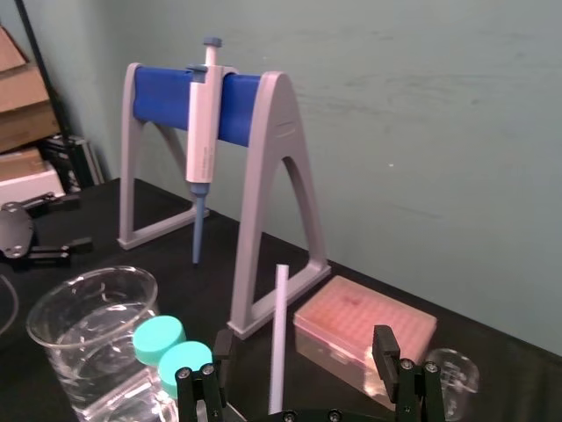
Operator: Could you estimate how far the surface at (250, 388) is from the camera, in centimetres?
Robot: 33.3
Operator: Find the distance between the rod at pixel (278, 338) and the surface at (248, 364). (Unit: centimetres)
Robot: 16.1
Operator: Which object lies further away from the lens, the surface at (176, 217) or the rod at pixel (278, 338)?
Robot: surface at (176, 217)
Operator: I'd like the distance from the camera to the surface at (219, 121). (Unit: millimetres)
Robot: 366
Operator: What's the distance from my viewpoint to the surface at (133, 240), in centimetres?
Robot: 55.3
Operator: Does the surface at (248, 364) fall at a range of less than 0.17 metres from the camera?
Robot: no
